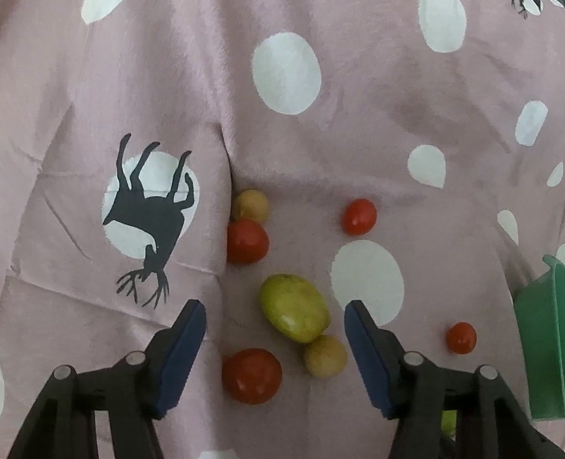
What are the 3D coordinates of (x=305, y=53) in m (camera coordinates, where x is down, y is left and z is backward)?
(-0.148, -0.020, -0.192)

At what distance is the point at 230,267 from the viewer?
0.17m

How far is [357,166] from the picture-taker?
216mm

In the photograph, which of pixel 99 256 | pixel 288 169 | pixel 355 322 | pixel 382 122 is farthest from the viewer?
pixel 382 122

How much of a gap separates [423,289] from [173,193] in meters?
0.21

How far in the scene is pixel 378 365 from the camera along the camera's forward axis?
0.241 feet

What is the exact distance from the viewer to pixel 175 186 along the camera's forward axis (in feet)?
0.54

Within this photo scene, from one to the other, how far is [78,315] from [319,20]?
281mm

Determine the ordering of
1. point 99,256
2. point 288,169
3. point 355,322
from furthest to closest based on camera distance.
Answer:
point 288,169, point 99,256, point 355,322

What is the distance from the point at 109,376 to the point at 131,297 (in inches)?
3.37

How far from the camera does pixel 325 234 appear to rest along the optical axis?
8.18 inches

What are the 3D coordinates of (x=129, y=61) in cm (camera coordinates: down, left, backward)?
(-11.8, 10.5, -13.9)

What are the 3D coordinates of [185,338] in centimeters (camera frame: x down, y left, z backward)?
(4.0, 3.6, -8.9)

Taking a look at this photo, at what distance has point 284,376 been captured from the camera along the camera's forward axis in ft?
0.48

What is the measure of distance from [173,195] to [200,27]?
121mm

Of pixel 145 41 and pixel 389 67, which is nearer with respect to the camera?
pixel 145 41

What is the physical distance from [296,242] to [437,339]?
14.8cm

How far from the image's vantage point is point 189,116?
6.66 inches

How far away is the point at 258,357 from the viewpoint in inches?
5.04

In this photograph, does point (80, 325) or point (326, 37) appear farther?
point (326, 37)

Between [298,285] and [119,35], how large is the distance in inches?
8.36

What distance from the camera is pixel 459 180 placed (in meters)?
0.30

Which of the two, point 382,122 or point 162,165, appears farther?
point 382,122
